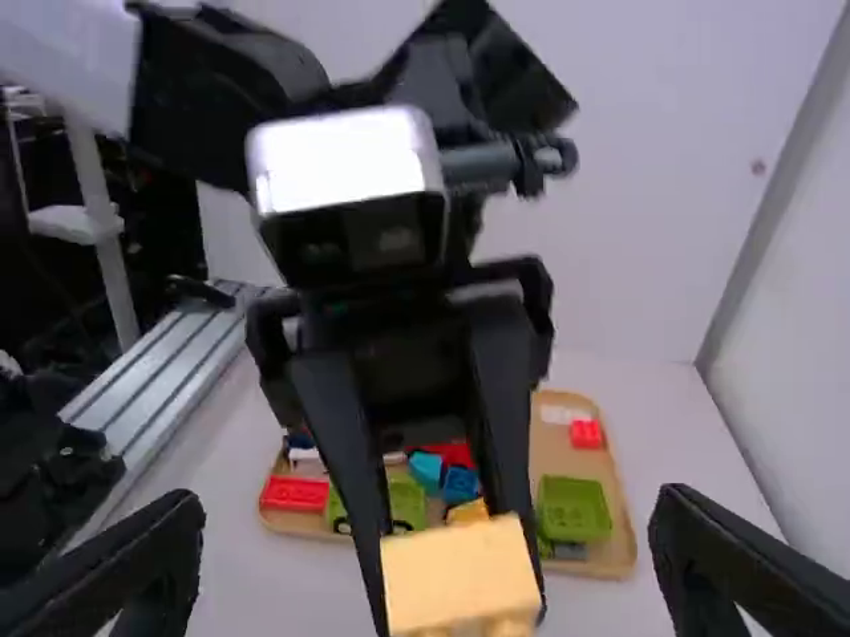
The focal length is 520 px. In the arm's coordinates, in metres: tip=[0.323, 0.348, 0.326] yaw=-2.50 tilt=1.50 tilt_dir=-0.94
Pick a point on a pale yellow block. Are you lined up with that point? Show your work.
Pale yellow block: pixel (465, 576)
Where the gripper would land if it went straight down: (418, 603)
Offset right in the picture ≈ 0.010 m
Offset up in the picture ≈ 0.005 m
Picture right, in the arm's axes = (cos(yaw), sin(yaw)) = (cos(-2.50), sin(-2.50)) = (-0.801, -0.598)
Picture up, in the arm's axes = (-sin(yaw), cos(yaw)) = (0.598, -0.801)
Move = offset right · picture right + offset up · picture up = 0.010 · (-0.801, -0.598) + 0.005 · (0.598, -0.801) = (-0.005, -0.010) m
New position = tip + move = (0.323, 0.348) + (-0.005, -0.010) = (0.318, 0.338) m
Distance to move = √((-0.005)² + (-0.010)²) = 0.011 m
Lined up (within 0.02 m)? 0.011 < 0.02, so yes
